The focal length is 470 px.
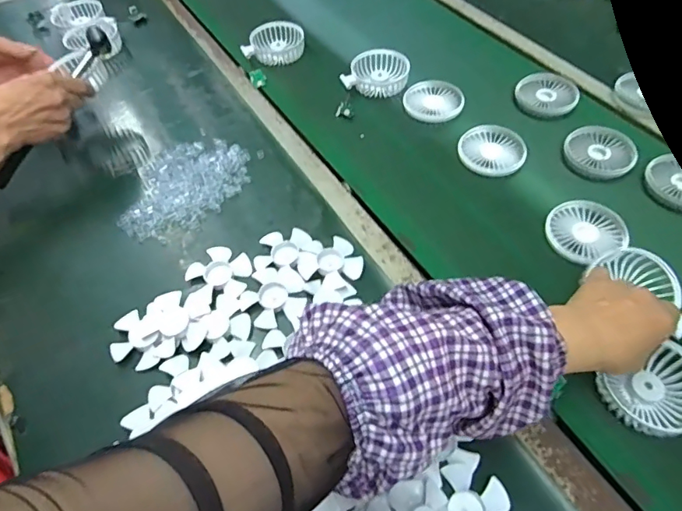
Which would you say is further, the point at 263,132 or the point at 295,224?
the point at 263,132

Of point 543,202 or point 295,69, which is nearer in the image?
point 543,202

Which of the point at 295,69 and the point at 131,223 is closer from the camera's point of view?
the point at 131,223

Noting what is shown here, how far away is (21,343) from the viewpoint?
0.505m

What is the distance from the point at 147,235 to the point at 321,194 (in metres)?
0.221

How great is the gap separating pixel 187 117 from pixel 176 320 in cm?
36.3

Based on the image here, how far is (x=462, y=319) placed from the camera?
309mm

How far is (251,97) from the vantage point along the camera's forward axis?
746 millimetres

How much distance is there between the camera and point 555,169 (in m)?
0.633

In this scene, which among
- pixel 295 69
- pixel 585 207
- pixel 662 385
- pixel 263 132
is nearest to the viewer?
pixel 662 385

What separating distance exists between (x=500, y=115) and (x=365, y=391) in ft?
1.843

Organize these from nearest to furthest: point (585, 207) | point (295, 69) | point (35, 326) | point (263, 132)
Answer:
point (35, 326), point (585, 207), point (263, 132), point (295, 69)

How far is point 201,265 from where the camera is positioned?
54.0 cm

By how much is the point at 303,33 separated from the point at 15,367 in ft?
2.149

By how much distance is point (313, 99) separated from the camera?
72.7cm

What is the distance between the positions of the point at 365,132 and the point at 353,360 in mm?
490

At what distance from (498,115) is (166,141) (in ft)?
1.595

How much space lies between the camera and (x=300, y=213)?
0.581 meters

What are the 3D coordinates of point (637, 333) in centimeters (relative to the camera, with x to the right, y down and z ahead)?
(23.4, 6.1, 37.1)

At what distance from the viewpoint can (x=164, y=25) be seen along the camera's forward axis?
0.885 m

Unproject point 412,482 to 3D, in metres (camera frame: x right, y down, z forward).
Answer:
(0.058, 0.184, 0.380)

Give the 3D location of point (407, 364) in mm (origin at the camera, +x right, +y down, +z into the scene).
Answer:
(38, 61, 265)

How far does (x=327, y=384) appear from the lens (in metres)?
0.259
